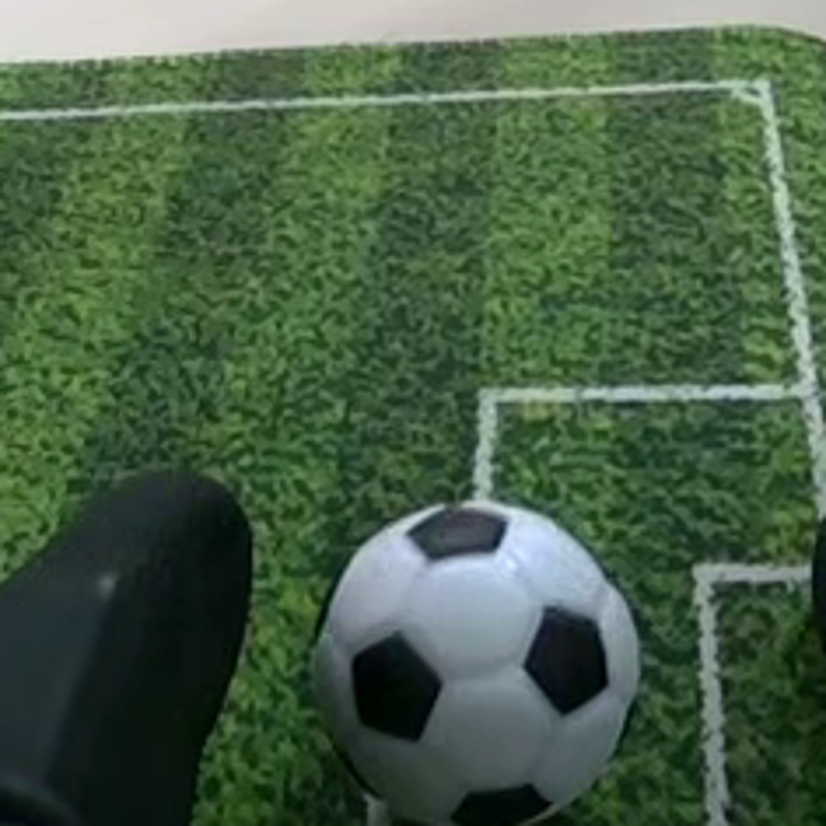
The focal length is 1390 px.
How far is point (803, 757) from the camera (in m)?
0.10
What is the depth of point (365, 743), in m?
0.10
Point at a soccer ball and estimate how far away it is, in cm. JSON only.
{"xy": [481, 638], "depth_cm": 9.5}
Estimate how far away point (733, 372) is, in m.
0.14
